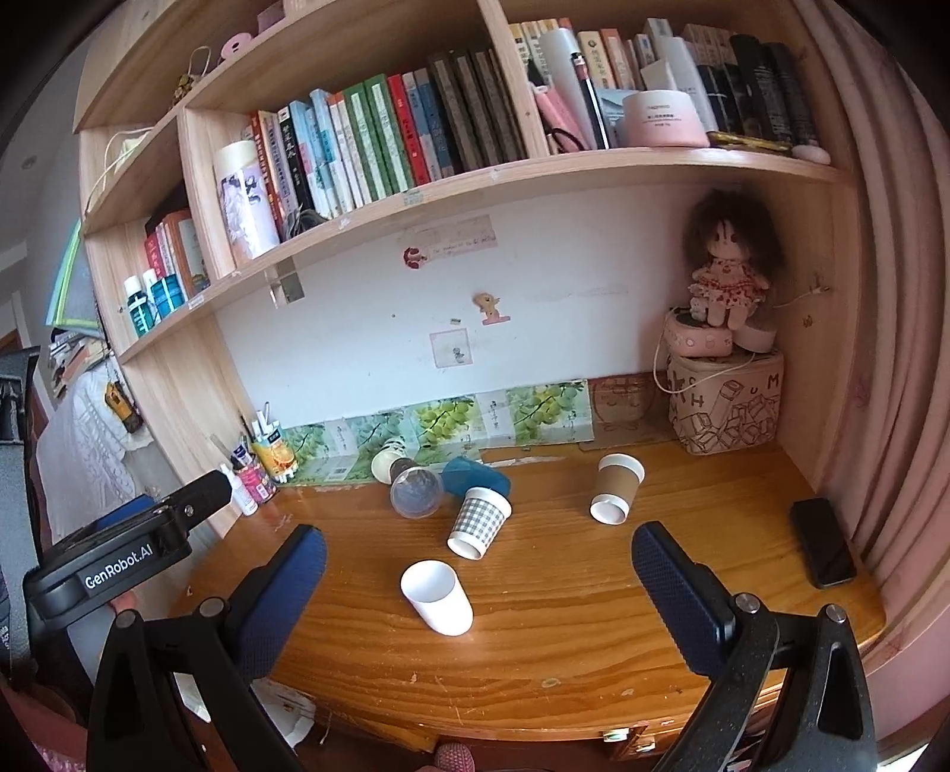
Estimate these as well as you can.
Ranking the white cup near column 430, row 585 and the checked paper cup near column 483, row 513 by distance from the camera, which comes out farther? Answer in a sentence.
Depth comparison of the white cup near column 430, row 585 and the checked paper cup near column 483, row 513: the farther is the checked paper cup.
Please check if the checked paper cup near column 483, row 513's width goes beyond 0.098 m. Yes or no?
no
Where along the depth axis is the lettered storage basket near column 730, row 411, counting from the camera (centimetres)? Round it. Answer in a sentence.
The z-distance from the camera to the lettered storage basket near column 730, row 411 is 49 cm.
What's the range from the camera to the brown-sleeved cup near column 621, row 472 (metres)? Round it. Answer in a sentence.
The camera is separated from the brown-sleeved cup near column 621, row 472 by 0.48 m.
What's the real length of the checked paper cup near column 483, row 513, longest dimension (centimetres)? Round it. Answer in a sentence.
The true length of the checked paper cup near column 483, row 513, not its pixel size, is 10 cm.
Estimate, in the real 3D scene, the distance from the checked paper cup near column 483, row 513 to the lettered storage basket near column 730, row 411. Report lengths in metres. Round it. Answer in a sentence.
distance from the checked paper cup near column 483, row 513 to the lettered storage basket near column 730, row 411 is roughly 0.42 m
